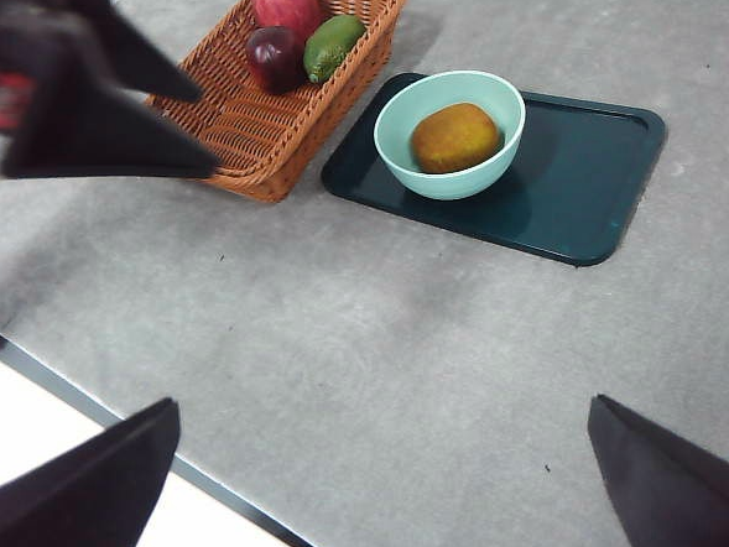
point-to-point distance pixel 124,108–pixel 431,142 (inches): 11.5
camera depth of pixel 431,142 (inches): 18.0
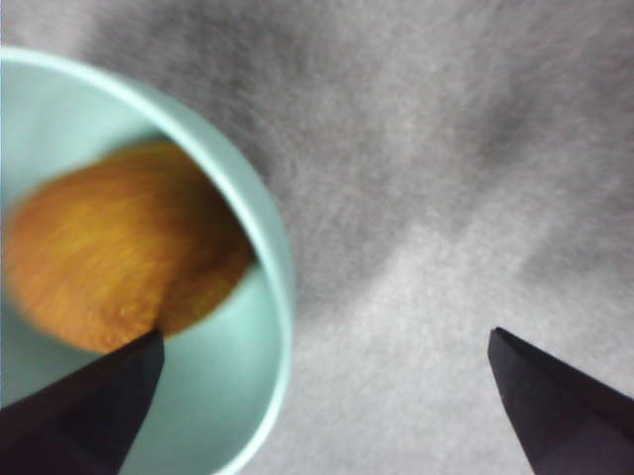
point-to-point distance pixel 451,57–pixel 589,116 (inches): 1.6
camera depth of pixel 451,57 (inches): 4.9
